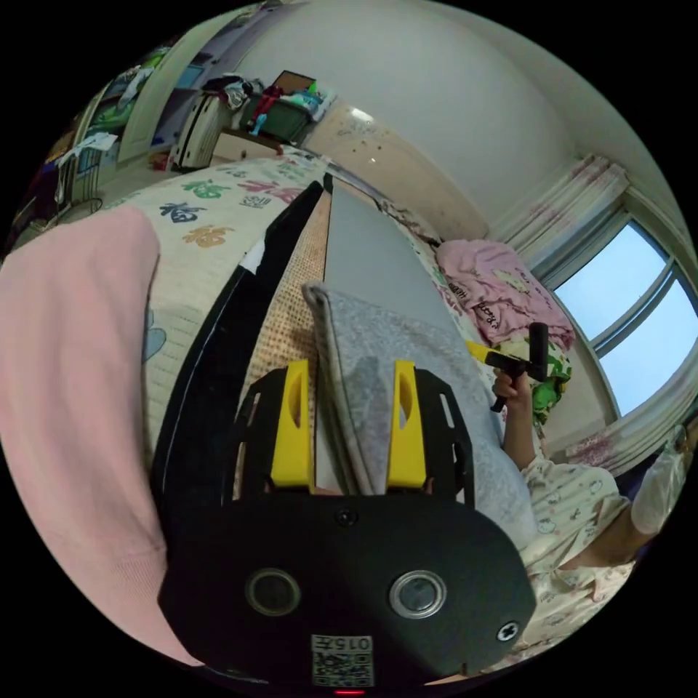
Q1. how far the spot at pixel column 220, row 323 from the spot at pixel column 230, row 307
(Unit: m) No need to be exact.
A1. About 0.03 m, straight-line.

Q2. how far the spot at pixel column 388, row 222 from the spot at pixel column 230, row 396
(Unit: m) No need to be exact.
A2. About 1.52 m, straight-line.

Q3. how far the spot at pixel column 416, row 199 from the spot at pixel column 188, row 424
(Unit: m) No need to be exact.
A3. About 2.88 m, straight-line.

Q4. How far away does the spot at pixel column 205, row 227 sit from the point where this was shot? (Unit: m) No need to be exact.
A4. Approximately 0.28 m.

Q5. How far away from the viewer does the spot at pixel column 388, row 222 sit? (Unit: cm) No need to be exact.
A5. Depth: 127 cm.

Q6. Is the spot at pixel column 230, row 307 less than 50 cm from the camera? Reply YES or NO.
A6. YES

